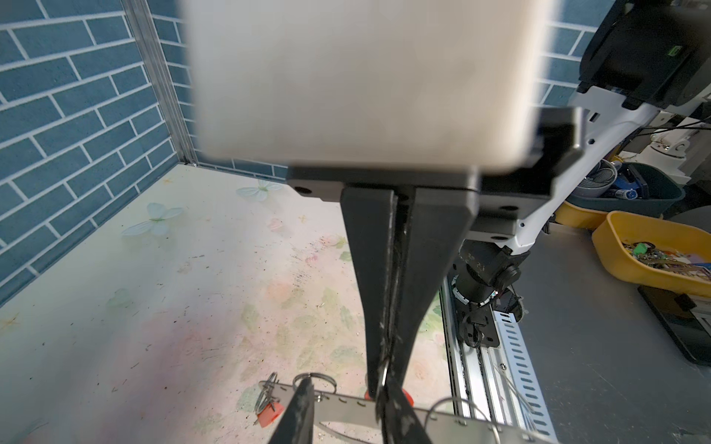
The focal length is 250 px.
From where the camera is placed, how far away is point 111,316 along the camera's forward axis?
404mm

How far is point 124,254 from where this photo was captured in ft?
1.598

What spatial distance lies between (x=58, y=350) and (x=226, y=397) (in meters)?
0.264

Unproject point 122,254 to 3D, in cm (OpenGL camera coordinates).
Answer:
(-43.7, -2.0, -48.7)

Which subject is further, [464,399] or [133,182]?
[133,182]

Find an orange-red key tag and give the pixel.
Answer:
(407, 397)

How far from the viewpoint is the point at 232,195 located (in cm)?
64.1

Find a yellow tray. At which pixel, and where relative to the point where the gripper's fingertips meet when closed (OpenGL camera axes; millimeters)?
[616,246], offset (600, 45, -457)

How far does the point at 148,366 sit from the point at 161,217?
327 millimetres

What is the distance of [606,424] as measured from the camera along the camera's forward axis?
1.204 feet

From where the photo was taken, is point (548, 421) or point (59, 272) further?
point (59, 272)

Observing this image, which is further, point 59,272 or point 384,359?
point 59,272

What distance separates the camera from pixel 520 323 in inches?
18.48

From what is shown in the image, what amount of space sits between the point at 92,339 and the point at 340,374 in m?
0.380

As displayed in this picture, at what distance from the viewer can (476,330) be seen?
16.97 inches

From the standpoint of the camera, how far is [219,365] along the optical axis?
1.211 ft

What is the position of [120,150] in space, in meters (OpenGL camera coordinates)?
(-0.508, 0.197, -0.562)

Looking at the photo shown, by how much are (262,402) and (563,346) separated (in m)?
0.516

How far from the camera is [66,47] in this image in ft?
1.436

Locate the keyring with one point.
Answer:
(334,384)
